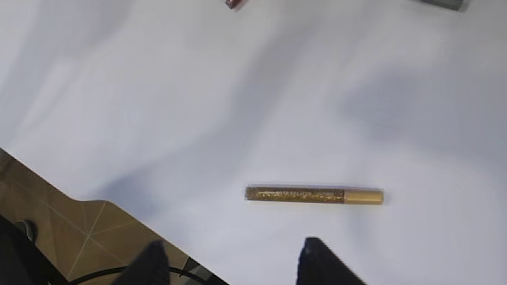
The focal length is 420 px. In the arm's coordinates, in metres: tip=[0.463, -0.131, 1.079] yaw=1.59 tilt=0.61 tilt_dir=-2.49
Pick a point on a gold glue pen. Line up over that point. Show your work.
Gold glue pen: at (314, 194)
Spot straight below the gripper: (342, 204)
Gap right in the picture ≈ -0.025 m
Gap up in the picture ≈ 0.008 m
Picture right, in the arm's axes = (cos(yaw), sin(yaw)) = (cos(1.59), sin(1.59)) = (-0.019, 1.000)
Picture up, in the arm's axes = (-sin(yaw), cos(yaw)) = (-1.000, -0.019)
Move = gap right * picture right + gap up * picture up = -0.025 * (-0.019, 1.000) + 0.008 * (-1.000, -0.019) = (-0.008, -0.025) m
Target = tip + move = (0.463, -0.131) + (-0.008, -0.025) = (0.455, -0.156) m
Length of the move = sqrt((-0.008)^2 + (-0.025)^2) = 0.026 m
Lined up already (within 0.02 m)? 0.026 >= 0.02, so no
